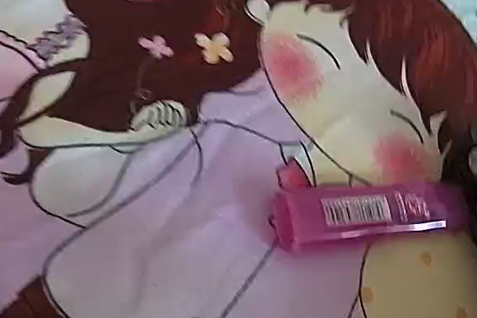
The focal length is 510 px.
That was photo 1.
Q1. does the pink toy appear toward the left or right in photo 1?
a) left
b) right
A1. b

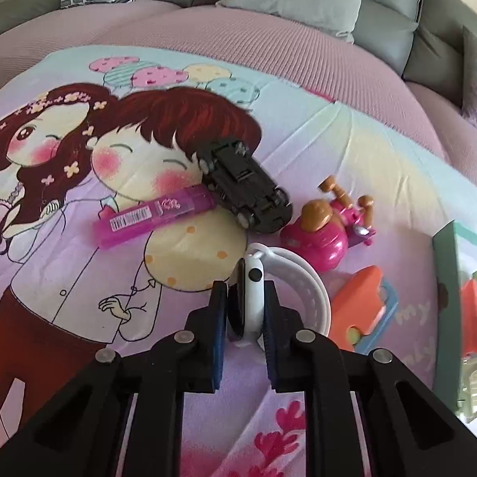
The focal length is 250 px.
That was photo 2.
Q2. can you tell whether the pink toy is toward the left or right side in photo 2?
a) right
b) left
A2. b

